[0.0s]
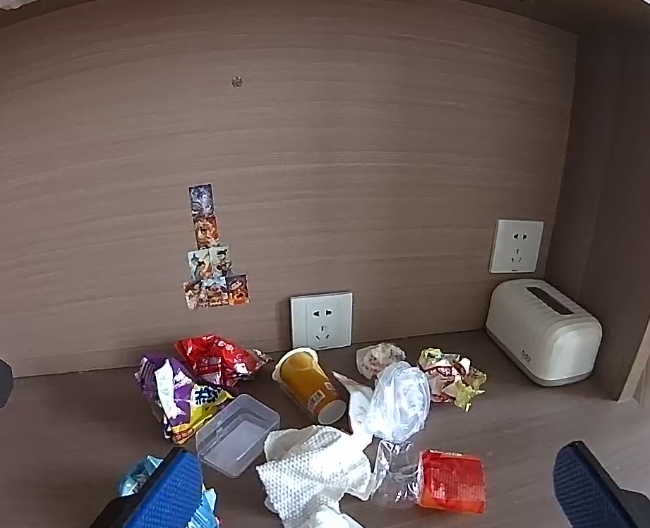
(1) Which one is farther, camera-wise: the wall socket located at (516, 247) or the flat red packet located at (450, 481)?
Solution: the wall socket
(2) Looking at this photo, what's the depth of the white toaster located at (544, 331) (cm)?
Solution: 50.4 centimeters
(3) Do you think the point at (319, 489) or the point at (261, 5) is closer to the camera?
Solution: the point at (319, 489)
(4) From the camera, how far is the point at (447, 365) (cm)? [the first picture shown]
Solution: 47.7 centimeters
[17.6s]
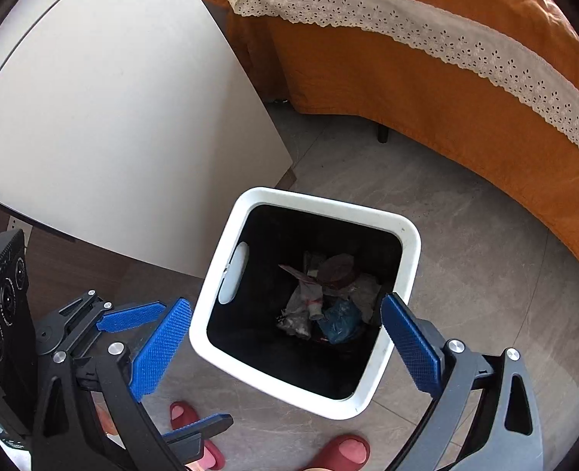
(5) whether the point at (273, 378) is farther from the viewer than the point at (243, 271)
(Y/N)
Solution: N
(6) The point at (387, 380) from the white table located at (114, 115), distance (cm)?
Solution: 63.0 centimeters
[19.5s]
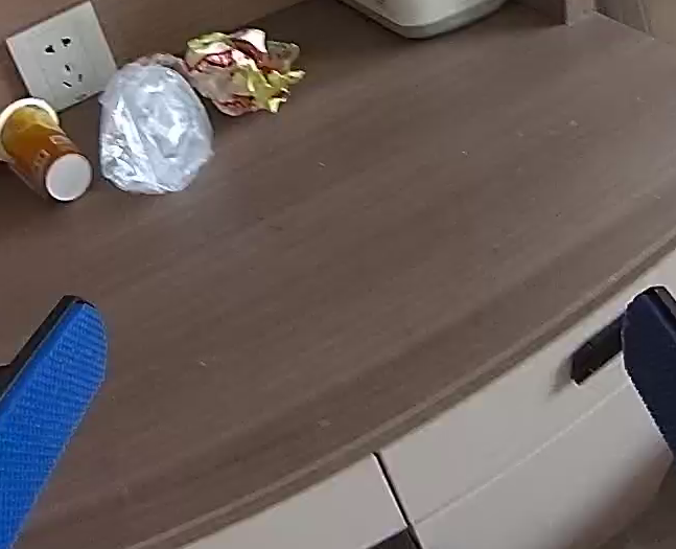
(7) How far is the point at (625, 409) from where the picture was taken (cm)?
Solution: 47.3 centimeters
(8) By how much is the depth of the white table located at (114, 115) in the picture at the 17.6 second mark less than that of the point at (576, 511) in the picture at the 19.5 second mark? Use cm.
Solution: 41.9 centimeters
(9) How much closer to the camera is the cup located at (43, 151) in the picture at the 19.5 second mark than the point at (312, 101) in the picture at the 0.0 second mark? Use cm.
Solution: 7.9 centimeters
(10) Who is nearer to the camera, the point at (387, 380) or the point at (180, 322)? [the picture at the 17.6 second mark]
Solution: the point at (180, 322)
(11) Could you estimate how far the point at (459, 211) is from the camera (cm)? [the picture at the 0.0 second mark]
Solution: 58.4 centimeters
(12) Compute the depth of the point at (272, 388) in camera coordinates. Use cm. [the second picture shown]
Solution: 19.6 centimeters
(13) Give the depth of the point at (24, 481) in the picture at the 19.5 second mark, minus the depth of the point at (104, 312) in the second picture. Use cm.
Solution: -3.8 centimeters
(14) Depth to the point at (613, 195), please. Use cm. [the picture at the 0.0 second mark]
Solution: 48.7 centimeters
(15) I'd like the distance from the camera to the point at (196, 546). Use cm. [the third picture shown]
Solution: 30.2 centimeters
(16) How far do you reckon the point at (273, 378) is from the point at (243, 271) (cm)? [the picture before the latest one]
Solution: 14.3 centimeters
